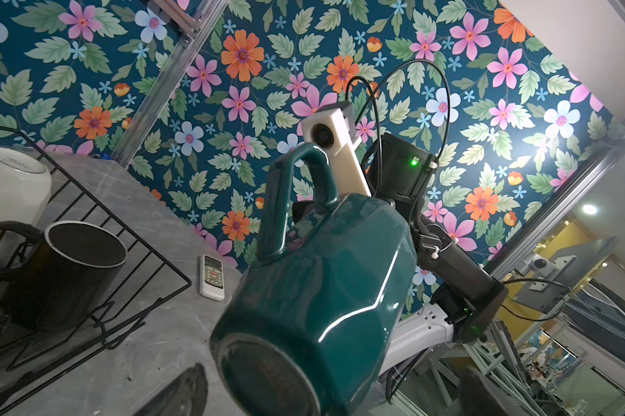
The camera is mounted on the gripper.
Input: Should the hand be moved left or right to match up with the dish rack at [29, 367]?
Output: Horizontally, the dish rack at [29, 367] is offset from the gripper to the left.
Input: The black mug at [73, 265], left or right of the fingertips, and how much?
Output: The left/right gap between the gripper fingers and the black mug at [73, 265] measures 0.275m left.
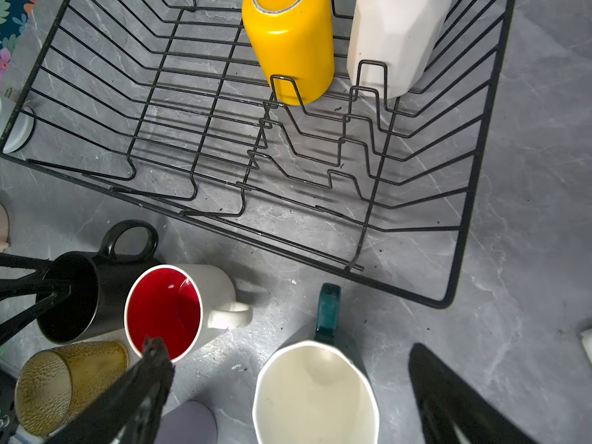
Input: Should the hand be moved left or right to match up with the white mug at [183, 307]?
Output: Horizontally, the white mug at [183, 307] is offset from the gripper to the left.
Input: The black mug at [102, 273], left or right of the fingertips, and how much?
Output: The left/right gap between the gripper fingers and the black mug at [102, 273] measures 0.178m left.
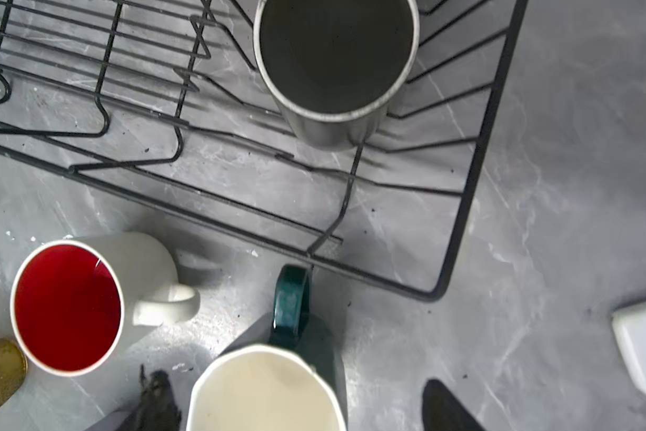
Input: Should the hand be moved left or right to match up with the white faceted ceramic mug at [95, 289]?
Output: Horizontally, the white faceted ceramic mug at [95, 289] is offset from the gripper to the left.
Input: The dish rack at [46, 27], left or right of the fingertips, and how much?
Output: The left/right gap between the gripper fingers and the dish rack at [46, 27] measures 0.231m left.
